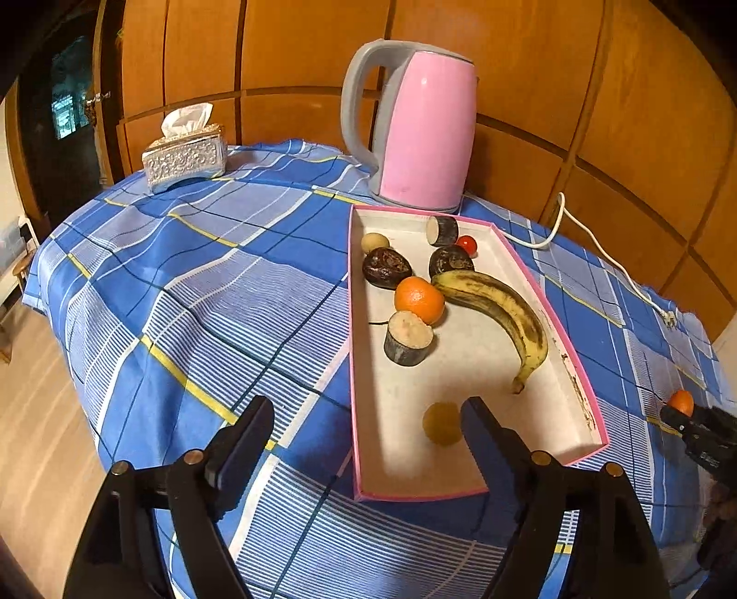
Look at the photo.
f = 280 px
> Under 7cm from the camera, the spot at (573, 444)? Yes or no?
no
> Measure how far the spot at (311, 459) and the spot at (485, 93) are from each other. A rough figure will do. Tell me briefly.
My estimate is 57cm.
> For this image, determine the depth of the spot at (485, 93). A rough figure will do. Tell me briefly.
About 34cm from the camera.
